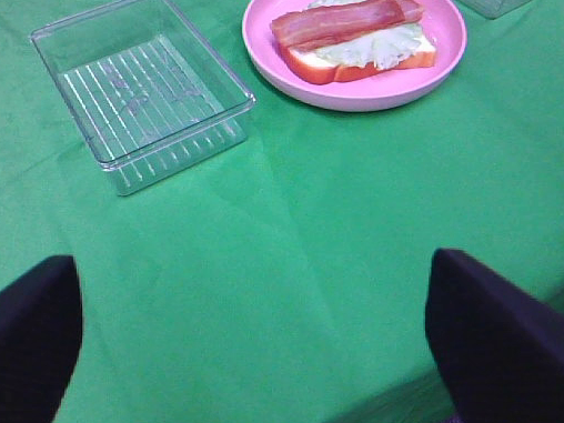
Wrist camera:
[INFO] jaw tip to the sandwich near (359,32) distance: 17 in
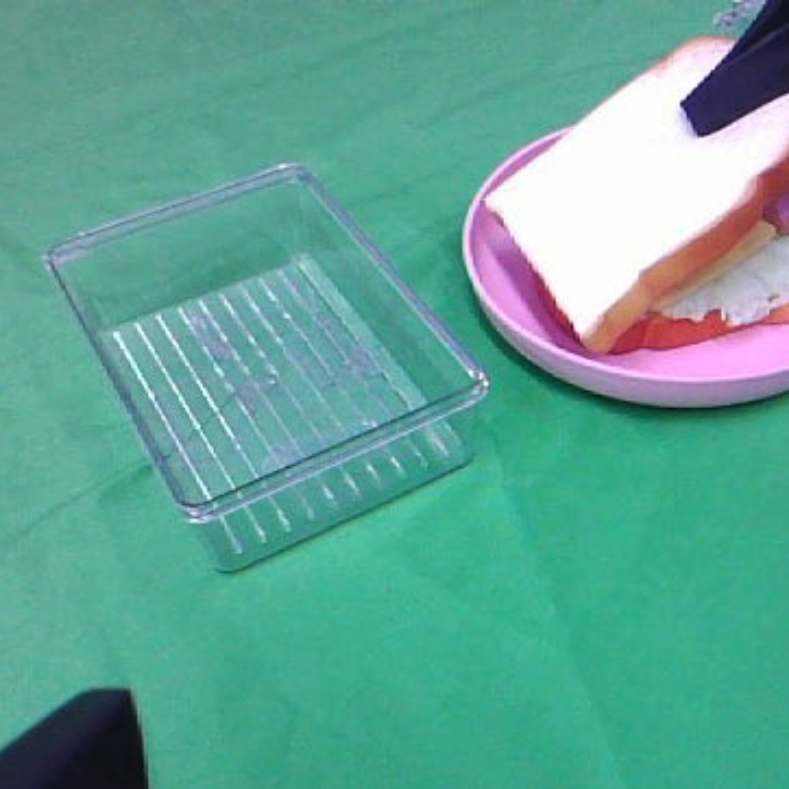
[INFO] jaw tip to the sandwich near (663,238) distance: 15 in
